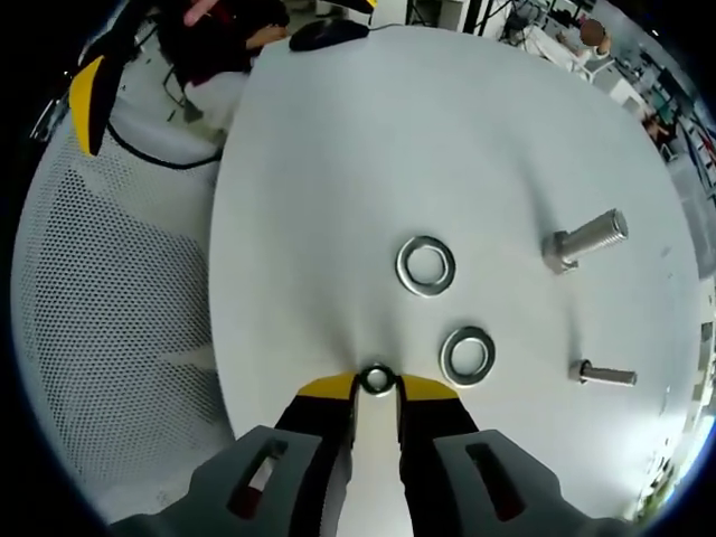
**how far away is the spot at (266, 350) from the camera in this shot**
roughly 12.3 cm

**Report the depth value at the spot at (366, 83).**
roughly 17.1 cm

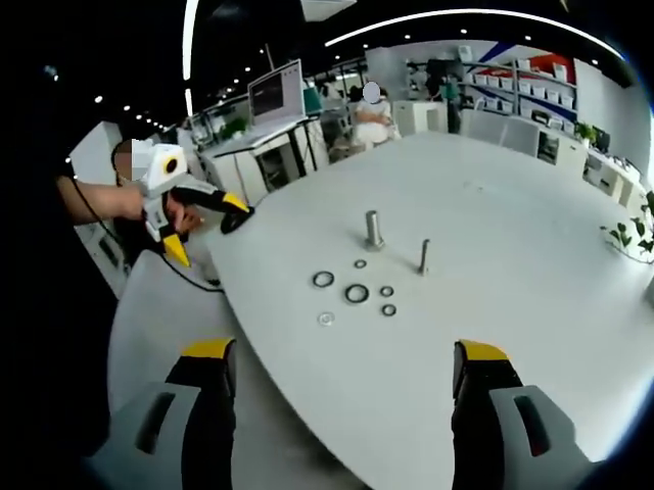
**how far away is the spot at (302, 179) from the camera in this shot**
roughly 67.2 cm

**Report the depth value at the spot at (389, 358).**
roughly 21.5 cm

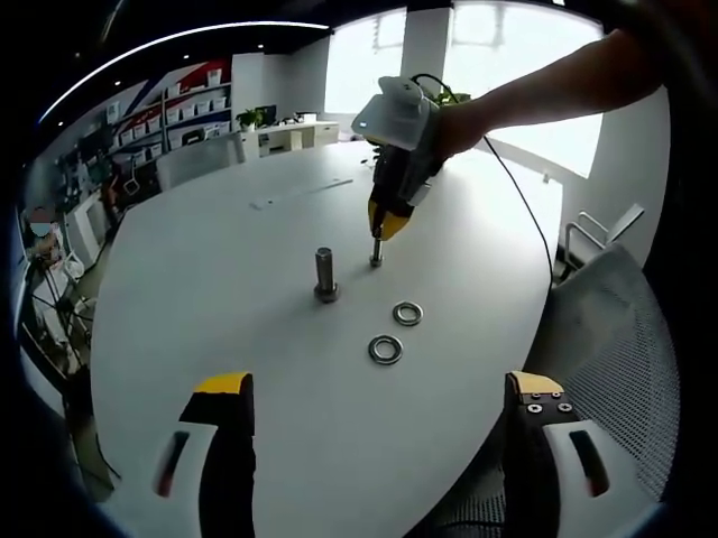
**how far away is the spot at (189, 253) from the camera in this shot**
roughly 35.5 cm

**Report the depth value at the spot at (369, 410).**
roughly 18.9 cm

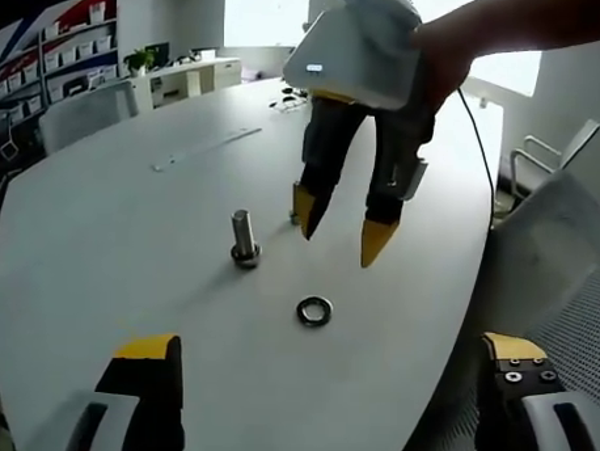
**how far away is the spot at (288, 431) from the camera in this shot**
roughly 17.4 cm

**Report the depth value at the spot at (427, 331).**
roughly 24.4 cm

